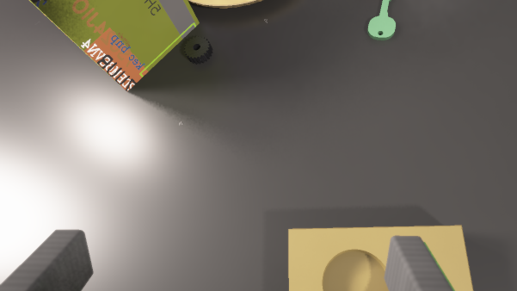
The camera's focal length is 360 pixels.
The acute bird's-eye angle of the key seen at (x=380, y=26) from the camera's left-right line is 74 degrees.
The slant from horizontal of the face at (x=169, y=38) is 90 degrees.
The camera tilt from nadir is 26 degrees.
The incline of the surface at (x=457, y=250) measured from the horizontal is 0 degrees.
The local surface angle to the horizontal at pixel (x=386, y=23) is 0 degrees.
